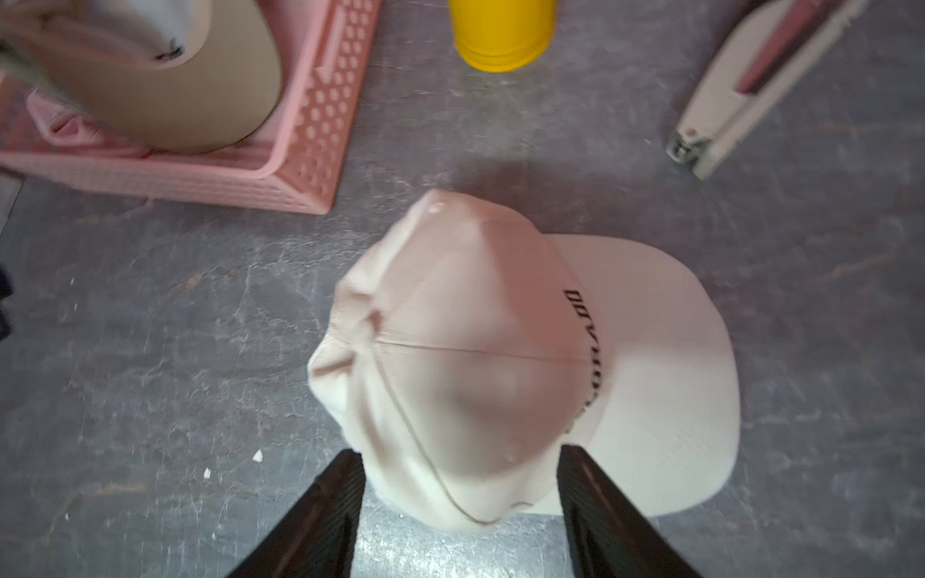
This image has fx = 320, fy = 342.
- If I'm looking through this camera, how far away is the pink perforated basket located at [277, 171]?
A. 2005 mm
B. 462 mm
C. 963 mm
D. 222 mm
- D. 222 mm
- Does the hand's line of travel pass the cap located at [508, 342] at a distance of 10 mm or less?
A. No
B. Yes
- A. No
- would 20 mm of forward travel leave the gripper short of the cap located at [508, 342]
A. Yes
B. No
- A. Yes
- From the wrist cam's point of view, where is the pink perforated basket located at [277, 171] relative to the gripper's aim, horizontally and vertically?
A. 124 mm to the right, then 52 mm up
B. 124 mm to the right, then 52 mm down
C. 124 mm to the left, then 52 mm down
D. 124 mm to the left, then 52 mm up
- D. 124 mm to the left, then 52 mm up
